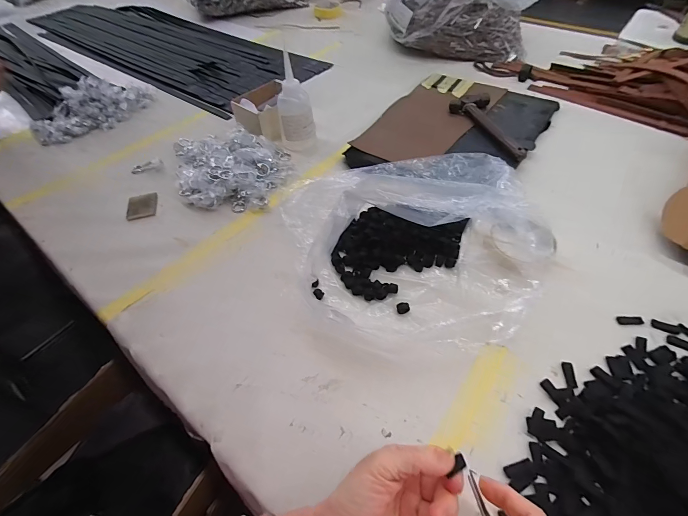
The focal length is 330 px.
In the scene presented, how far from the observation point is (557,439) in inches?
12.29

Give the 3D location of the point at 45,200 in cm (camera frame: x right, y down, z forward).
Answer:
(-45.8, -8.8, 51.3)

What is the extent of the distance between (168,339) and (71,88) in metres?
0.60

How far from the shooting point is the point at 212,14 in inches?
41.55

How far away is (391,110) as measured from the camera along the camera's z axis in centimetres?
67.3

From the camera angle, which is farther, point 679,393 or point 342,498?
point 679,393

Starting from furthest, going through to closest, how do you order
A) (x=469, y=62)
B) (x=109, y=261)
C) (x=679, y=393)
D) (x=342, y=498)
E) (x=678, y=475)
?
(x=469, y=62)
(x=109, y=261)
(x=679, y=393)
(x=678, y=475)
(x=342, y=498)

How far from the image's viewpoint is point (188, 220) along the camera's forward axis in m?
0.52

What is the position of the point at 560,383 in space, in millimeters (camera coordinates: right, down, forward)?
(222, 129, 343)

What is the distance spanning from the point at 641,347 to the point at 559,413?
0.427ft

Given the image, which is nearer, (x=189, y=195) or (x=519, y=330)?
(x=519, y=330)

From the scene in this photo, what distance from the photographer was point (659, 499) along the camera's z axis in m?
0.27

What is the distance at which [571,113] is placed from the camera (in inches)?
25.33

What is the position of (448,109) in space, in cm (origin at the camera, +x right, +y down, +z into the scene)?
(20.5, -29.0, 65.3)

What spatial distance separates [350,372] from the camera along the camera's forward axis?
1.179 ft

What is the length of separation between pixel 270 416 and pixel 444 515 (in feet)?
0.59

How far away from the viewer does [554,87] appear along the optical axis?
72.6 cm

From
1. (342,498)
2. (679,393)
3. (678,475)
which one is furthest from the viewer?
(679,393)

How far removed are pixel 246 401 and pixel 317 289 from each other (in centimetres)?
15.0

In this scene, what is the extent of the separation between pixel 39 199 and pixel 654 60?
1.16 m

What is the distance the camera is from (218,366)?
1.189 feet

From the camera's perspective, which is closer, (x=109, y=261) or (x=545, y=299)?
(x=545, y=299)

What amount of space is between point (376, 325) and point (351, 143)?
1.161ft
